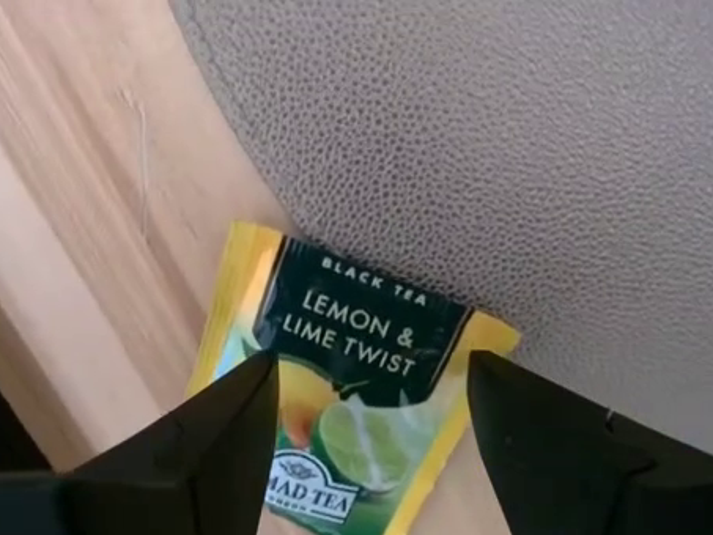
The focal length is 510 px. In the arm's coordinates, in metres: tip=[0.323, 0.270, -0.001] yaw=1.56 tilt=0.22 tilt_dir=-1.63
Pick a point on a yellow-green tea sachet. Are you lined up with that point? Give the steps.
Yellow-green tea sachet: pixel (334, 387)
Spot straight below the gripper: (377, 376)
Error right in the image: about -0.009 m
Error up in the image: about -0.003 m
Image right, in the arm's axes = (cos(yaw), sin(yaw)) = (cos(1.56), sin(1.56)) = (0.011, 1.000)
Image up, in the arm's axes = (-sin(yaw), cos(yaw)) = (-1.000, 0.011)
Move = error right * image right + error up * image up = -0.009 * (0.011, 1.000) + (-0.003) * (-1.000, 0.011) = (0.003, -0.009) m
Goal = tip + move = (0.323, 0.270) + (0.003, -0.009) = (0.326, 0.261) m
Distance to move = sqrt(0.003^2 + (-0.009)^2) = 0.009 m
Lined up (within 0.02 m)? 0.009 < 0.02, so yes
